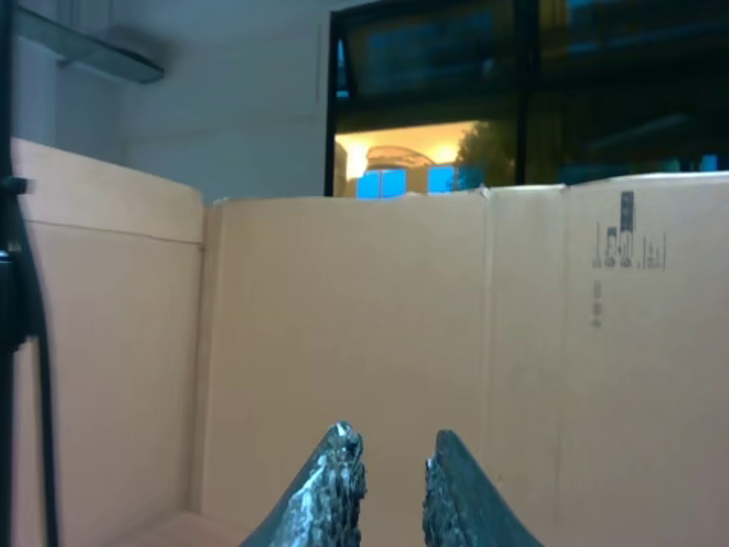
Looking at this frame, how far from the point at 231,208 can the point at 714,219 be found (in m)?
1.016

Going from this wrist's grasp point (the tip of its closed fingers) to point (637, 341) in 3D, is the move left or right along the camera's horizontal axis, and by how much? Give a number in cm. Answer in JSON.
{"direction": "right", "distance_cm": 43.5}

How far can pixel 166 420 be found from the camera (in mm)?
1214

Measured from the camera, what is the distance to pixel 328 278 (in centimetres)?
107.3

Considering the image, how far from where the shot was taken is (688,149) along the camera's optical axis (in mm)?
2389

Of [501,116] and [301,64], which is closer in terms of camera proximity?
[501,116]

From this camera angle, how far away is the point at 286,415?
110.5 centimetres

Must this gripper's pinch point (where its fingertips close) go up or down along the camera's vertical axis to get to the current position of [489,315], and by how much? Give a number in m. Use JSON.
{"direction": "down", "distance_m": 0.042}

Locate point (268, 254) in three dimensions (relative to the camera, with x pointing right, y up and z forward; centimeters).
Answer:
(-22.1, 4.4, 116.7)

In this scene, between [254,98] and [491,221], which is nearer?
[491,221]

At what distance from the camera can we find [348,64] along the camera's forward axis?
11.022 ft

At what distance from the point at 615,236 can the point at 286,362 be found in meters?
0.724

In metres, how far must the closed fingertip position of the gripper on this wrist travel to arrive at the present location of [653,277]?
0.808

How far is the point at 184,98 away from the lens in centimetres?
395.8

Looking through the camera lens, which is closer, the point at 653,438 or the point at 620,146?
the point at 653,438

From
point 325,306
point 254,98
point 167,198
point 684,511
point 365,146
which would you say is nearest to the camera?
point 684,511

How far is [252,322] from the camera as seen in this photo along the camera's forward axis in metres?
1.175

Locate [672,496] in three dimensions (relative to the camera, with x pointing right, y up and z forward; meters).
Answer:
(0.478, -0.346, 0.725)

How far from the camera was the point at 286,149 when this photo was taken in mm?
3484

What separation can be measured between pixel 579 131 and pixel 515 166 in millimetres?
392

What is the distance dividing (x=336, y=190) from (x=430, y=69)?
995mm

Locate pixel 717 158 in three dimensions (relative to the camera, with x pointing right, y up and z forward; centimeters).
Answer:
(177.6, 57.8, 232.4)

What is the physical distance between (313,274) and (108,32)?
4.211 m

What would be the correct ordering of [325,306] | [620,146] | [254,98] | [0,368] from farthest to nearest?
[254,98] → [620,146] → [325,306] → [0,368]

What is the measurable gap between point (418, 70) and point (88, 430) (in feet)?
9.122

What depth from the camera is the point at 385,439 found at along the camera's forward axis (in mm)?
978

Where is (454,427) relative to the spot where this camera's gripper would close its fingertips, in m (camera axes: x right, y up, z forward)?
(0.162, -0.252, 0.813)
